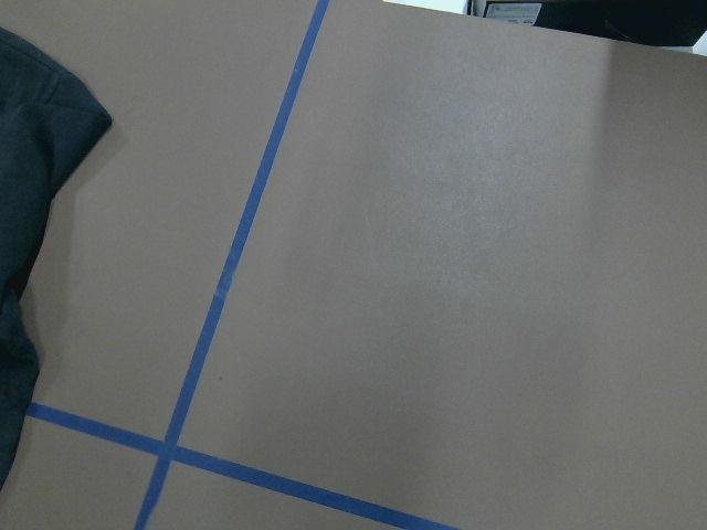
Q: Tell me how far into the scene point (127,208) sits, measured from the camera. Answer in a sentence.
A: That's 41.3 cm.
Q: the camera and point (636,105) less than 70 cm apart? True or false?
A: True.
Q: Of point (499,469) and point (486,175), which lies nearer to the camera? Answer in a sentence.
A: That's point (499,469).
